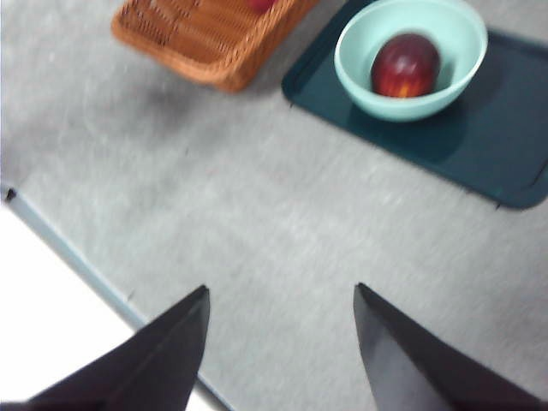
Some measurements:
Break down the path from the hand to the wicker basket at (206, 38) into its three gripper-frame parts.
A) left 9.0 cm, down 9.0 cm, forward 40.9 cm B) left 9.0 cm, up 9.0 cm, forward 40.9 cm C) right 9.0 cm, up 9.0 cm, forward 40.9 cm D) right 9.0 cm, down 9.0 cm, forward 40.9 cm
B
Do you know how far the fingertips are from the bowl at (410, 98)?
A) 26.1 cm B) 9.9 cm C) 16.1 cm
A
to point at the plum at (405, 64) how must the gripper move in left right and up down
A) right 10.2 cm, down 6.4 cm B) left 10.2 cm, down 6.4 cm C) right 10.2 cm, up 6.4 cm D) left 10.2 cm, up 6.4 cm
C
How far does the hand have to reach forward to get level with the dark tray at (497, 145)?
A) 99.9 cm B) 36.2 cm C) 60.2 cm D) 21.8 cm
D
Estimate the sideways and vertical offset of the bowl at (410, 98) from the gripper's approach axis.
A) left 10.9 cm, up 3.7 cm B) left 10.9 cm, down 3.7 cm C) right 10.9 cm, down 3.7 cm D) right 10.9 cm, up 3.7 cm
D
